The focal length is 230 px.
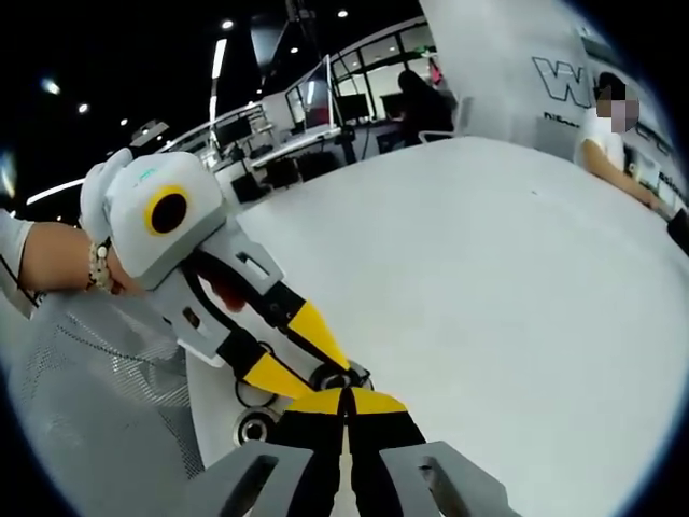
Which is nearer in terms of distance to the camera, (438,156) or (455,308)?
(455,308)

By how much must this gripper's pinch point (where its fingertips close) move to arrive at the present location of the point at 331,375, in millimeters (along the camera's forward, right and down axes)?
(8, -14, 2)

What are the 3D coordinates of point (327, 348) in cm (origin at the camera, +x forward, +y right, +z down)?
(12.8, -1.1, 4.4)

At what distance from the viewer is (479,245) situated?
22.5 centimetres

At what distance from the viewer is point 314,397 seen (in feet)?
0.291

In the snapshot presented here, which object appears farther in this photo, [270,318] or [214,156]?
[214,156]

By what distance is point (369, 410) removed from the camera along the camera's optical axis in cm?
7.8

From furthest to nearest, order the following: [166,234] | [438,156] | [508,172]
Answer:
[438,156] > [508,172] > [166,234]

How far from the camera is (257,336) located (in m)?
0.197

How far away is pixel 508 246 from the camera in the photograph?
8.34 inches

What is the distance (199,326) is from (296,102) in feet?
18.811

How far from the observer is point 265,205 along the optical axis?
1.651 feet

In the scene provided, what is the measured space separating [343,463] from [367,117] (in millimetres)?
2987

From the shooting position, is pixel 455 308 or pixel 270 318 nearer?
pixel 270 318

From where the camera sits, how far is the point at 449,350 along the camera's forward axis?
0.483 ft

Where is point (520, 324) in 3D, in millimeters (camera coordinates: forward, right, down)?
(142, 140, 42)

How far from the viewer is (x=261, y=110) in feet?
13.144

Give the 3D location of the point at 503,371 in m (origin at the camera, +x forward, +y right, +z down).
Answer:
(0.121, 0.109, 0.068)

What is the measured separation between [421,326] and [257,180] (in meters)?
3.912

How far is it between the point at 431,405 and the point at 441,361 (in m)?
0.034

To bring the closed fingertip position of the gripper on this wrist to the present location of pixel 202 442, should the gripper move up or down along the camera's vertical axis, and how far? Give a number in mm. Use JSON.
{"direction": "down", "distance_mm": 75}

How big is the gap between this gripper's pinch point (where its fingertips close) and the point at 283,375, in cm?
4.1

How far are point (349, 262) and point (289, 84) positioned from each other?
5.783m

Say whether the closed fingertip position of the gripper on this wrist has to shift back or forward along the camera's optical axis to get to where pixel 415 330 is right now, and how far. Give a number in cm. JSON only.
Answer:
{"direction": "forward", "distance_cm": 4.3}

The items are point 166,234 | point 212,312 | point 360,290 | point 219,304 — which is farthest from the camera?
point 219,304

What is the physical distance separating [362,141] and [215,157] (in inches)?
150.10

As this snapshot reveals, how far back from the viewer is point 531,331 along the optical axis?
135mm
